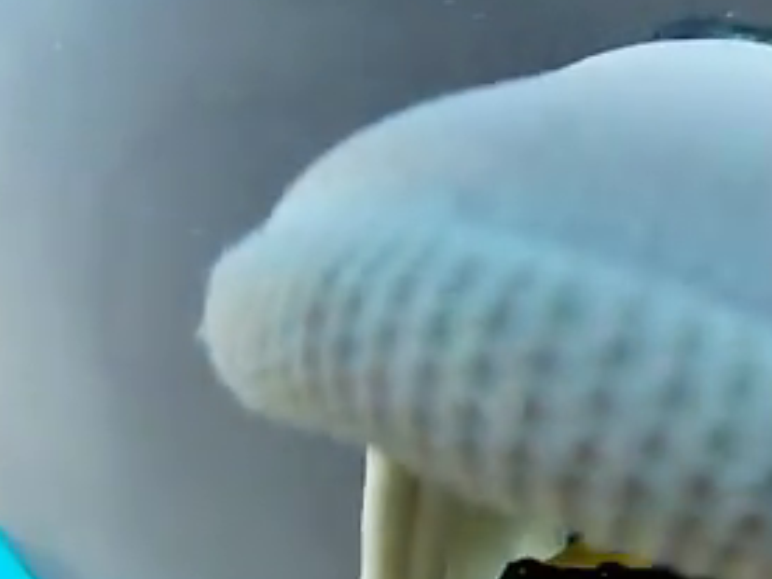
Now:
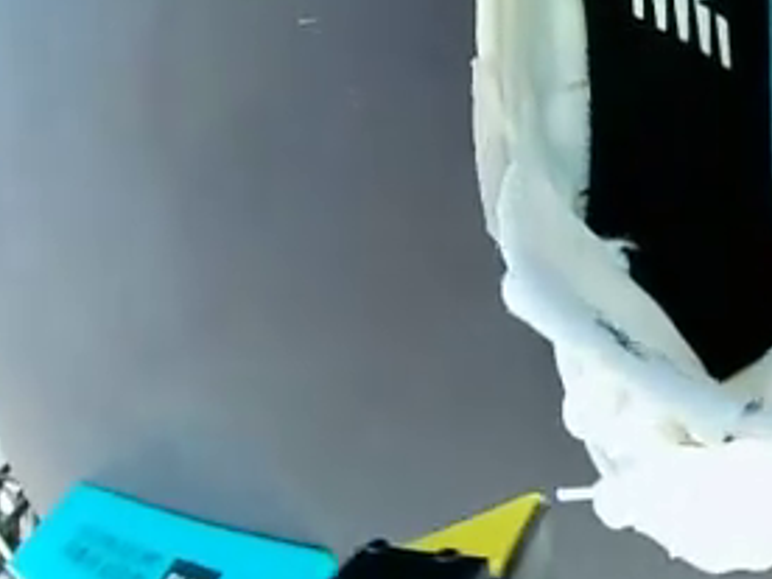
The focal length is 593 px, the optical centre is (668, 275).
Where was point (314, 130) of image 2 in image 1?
[242, 427]
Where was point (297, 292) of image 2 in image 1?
[211, 566]
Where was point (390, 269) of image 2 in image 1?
out of view
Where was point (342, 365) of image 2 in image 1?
out of view
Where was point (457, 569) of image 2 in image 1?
on the gripper
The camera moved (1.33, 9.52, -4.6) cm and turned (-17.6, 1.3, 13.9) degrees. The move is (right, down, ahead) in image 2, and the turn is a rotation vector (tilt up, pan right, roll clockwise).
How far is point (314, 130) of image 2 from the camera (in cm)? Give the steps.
In image 1: (242, 427)
Lens distortion: too large to triangulate
Estimated depth ≈ 21.0 cm
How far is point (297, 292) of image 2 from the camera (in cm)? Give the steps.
In image 1: (211, 566)
Lens distortion: too large to triangulate
Estimated depth ≈ 23.8 cm
